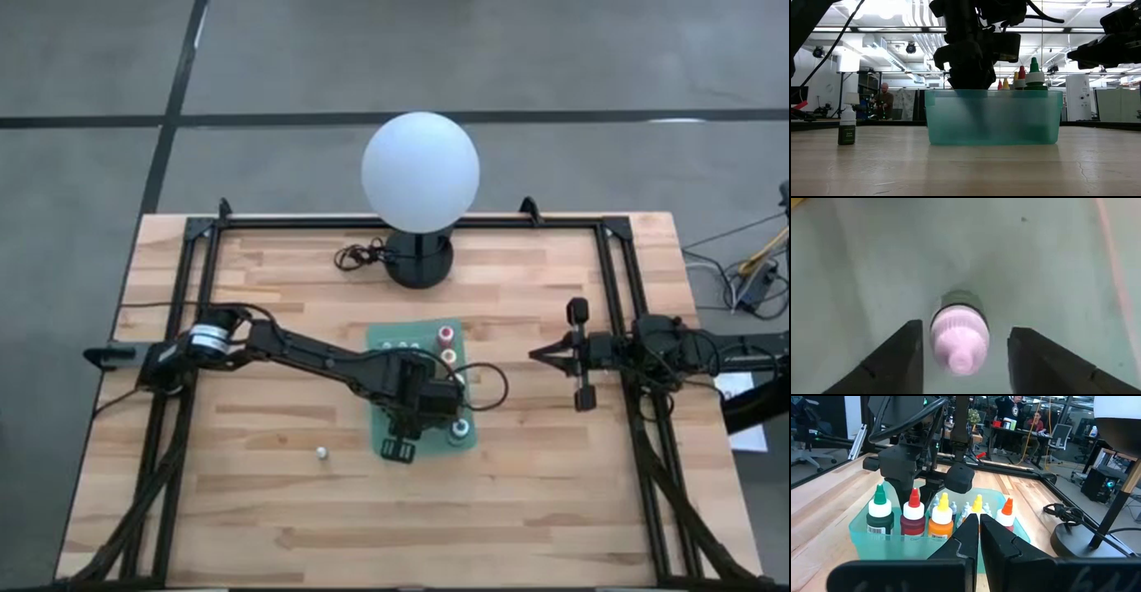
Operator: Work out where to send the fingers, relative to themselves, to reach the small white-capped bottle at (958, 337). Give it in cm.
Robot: left by 0.5 cm, then up by 0.7 cm, then back by 1.3 cm
